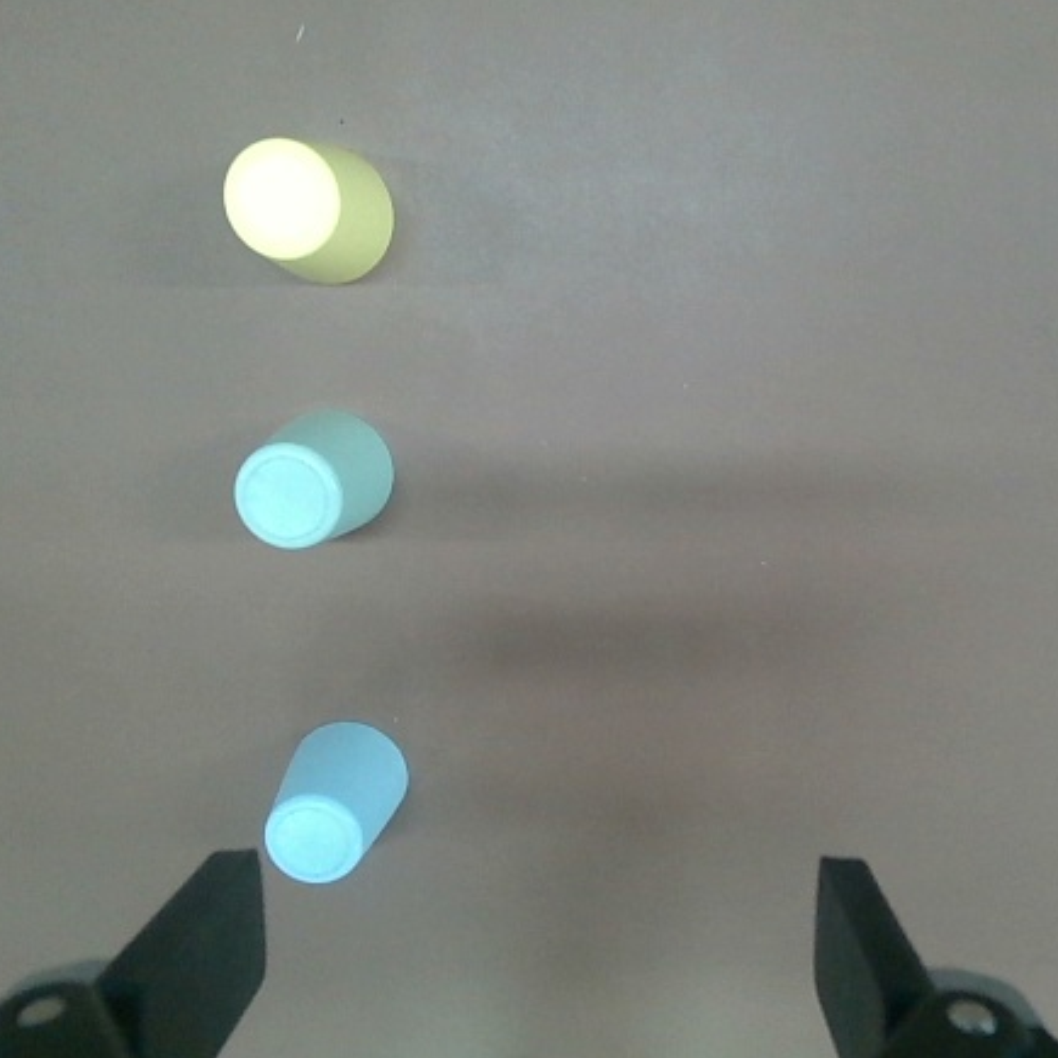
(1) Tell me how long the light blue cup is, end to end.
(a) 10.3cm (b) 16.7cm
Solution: a
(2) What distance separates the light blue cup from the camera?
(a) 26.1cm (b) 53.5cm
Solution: b
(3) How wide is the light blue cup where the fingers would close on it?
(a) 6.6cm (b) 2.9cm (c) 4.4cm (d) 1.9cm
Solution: a
